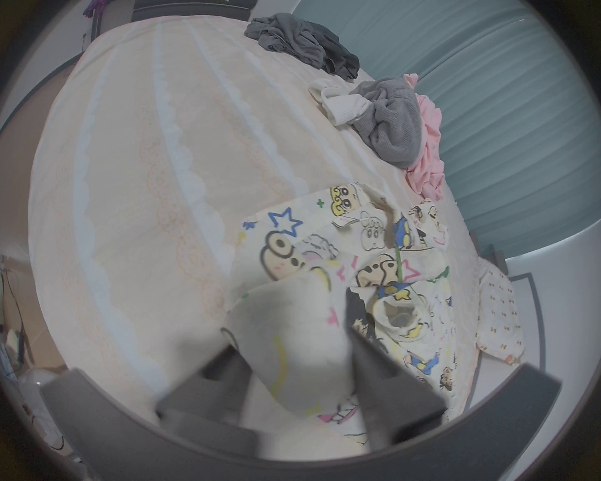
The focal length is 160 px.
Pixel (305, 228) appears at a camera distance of 12cm.
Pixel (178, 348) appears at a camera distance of 6cm.
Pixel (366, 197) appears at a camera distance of 18cm.
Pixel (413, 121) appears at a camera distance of 20cm.
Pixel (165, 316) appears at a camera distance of 7cm.
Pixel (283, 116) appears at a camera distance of 16cm.
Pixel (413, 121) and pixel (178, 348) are 39cm apart.
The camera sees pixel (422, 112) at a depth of 23cm.
